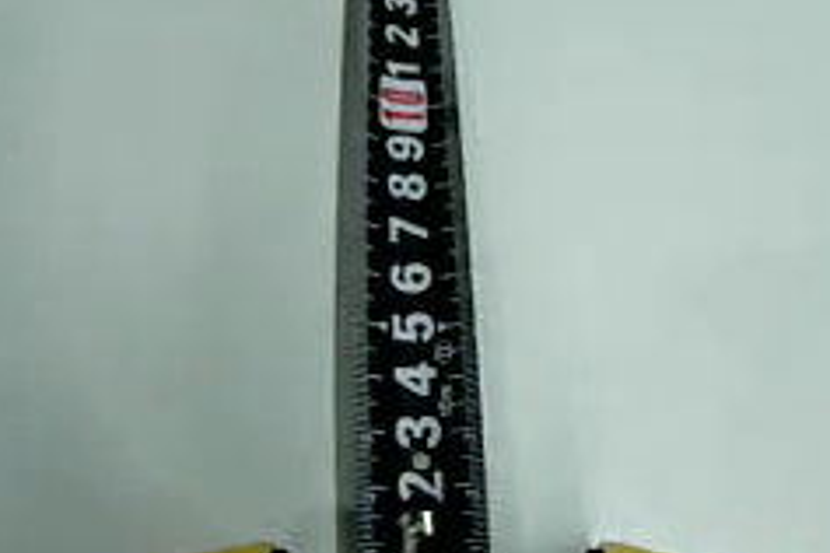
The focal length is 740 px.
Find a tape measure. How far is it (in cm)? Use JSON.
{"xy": [407, 288], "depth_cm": 13.9}
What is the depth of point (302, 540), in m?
0.130
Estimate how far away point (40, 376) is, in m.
0.142
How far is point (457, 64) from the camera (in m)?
0.177
